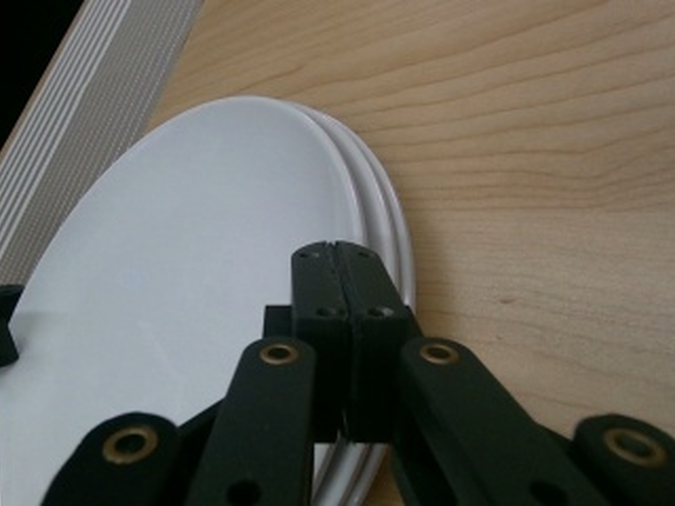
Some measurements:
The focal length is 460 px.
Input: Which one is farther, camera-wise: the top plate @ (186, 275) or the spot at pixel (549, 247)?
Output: top plate @ (186, 275)
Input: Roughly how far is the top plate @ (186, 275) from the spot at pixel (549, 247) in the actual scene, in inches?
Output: 5.4
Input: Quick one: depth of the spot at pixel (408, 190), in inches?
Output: 6.2
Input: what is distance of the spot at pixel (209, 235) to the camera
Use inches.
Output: 7.4
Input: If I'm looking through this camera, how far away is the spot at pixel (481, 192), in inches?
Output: 5.6
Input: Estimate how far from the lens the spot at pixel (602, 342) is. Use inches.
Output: 4.4
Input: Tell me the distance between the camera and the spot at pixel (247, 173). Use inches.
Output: 7.2
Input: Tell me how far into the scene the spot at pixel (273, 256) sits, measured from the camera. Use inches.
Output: 6.6
